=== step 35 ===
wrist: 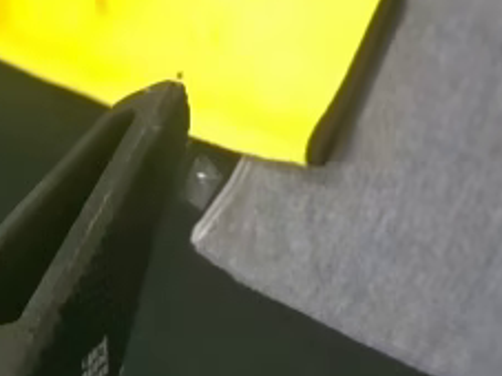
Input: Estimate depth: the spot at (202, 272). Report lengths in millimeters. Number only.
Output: 414
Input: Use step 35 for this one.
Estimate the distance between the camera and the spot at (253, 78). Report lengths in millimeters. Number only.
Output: 414
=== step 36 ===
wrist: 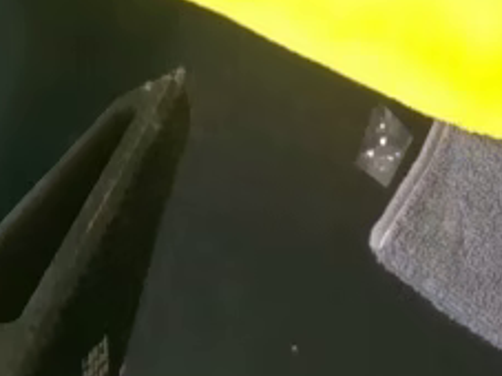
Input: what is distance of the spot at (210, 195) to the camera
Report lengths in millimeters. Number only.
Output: 334
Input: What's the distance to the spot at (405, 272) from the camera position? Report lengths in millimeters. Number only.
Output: 256
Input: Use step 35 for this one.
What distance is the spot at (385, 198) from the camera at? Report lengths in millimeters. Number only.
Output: 379
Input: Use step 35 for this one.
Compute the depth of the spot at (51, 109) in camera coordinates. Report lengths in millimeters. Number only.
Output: 477
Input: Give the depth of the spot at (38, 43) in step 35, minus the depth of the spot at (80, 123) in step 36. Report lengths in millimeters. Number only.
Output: 79
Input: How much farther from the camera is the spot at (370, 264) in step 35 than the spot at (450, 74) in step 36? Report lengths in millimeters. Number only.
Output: 146
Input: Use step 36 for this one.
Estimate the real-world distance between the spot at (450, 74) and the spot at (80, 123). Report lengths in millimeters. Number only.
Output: 225
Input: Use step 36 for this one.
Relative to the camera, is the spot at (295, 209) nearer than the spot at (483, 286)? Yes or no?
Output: No
